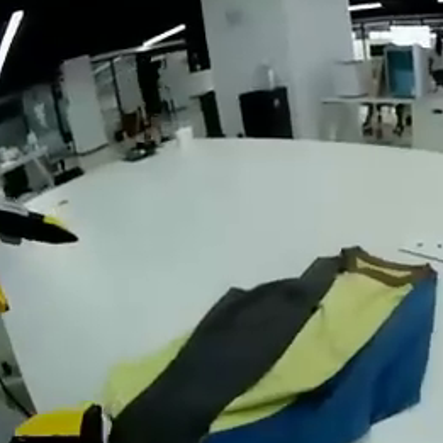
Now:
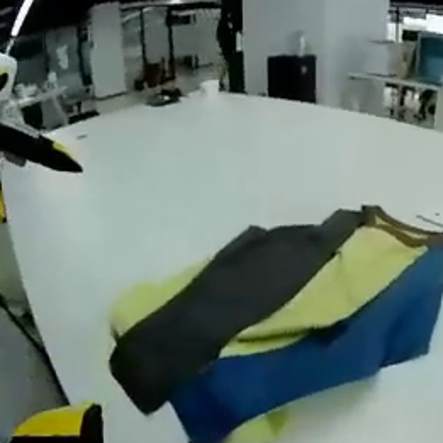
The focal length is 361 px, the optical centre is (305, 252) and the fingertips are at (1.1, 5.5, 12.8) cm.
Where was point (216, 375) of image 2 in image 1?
out of view
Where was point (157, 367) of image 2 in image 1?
out of view
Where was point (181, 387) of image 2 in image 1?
out of view
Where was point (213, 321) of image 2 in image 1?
[201, 395]
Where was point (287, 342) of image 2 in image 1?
[275, 409]
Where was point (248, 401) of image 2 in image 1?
out of view
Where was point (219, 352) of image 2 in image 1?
[210, 426]
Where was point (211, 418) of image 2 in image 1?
out of view
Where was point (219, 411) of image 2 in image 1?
out of view
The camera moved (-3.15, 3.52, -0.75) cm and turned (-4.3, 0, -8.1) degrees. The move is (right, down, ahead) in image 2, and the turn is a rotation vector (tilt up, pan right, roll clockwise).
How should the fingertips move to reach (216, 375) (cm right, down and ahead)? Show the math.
Match in image 1: out of view, so can't triangulate
Depth by eye ≈ 30.4 cm
Right of the camera ≈ -8.1 cm
Down from the camera ≈ 11.1 cm
From the fingertips = (right, down, depth) − fingertips = (-8.1, 11.1, 30.4) − (1.1, 5.5, 12.8) = (-9.2, 5.6, 17.6) cm
Between the fingers? no
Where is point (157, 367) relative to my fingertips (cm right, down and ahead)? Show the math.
Match in image 1: out of view, so can't triangulate
Depth by eye ≈ 32.0 cm
Right of the camera ≈ -14.6 cm
Down from the camera ≈ 11.3 cm
From the fingertips = (right, down, depth) − fingertips = (-14.6, 11.3, 32.0) − (1.1, 5.5, 12.8) = (-15.7, 5.8, 19.2) cm
Between the fingers? no
